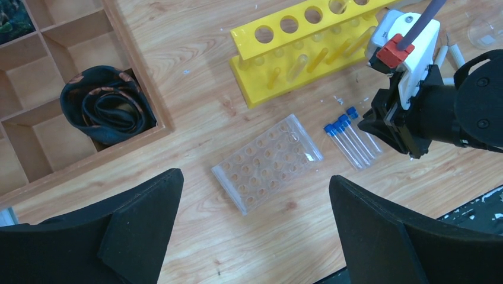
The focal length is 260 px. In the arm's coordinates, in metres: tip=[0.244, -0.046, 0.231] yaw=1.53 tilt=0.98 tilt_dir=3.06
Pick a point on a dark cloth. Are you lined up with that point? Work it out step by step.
Dark cloth: at (105, 107)
Spot straight below the gripper: (246, 173)
Error right in the picture ≈ -0.175 m
Error up in the picture ≈ 0.075 m
Picture right, in the arm's axes = (cos(yaw), sin(yaw)) = (cos(1.53), sin(1.53)) = (0.041, 0.999)
Picture up, in the arm's axes = (-sin(yaw), cos(yaw)) = (-0.999, 0.041)
Move = error right × picture right + error up × picture up = -0.175 × (0.041, 0.999) + 0.075 × (-0.999, 0.041) = (-0.082, -0.172) m
New position = tip + move = (0.244, -0.046) + (-0.082, -0.172) = (0.162, -0.218) m
Length of the move = √((-0.082)² + (-0.172)²) = 0.191 m
Lined up (within 0.02 m)? 0.191 ≥ 0.02, so no
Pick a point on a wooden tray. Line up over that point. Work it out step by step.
Wooden tray: at (79, 39)
Spot straight below the gripper: (246, 173)
Error right in the picture ≈ -0.237 m
Error up in the picture ≈ 0.178 m
Picture right, in the arm's axes = (cos(yaw), sin(yaw)) = (cos(1.53), sin(1.53)) = (0.041, 0.999)
Picture up, in the arm's axes = (-sin(yaw), cos(yaw)) = (-0.999, 0.041)
Move = error right × picture right + error up × picture up = -0.237 × (0.041, 0.999) + 0.178 × (-0.999, 0.041) = (-0.188, -0.229) m
New position = tip + move = (0.244, -0.046) + (-0.188, -0.229) = (0.056, -0.275) m
Length of the move = √((-0.188)² + (-0.229)²) = 0.296 m
Lined up before the move (within 0.02 m)? 0.296 ≥ 0.02, so no
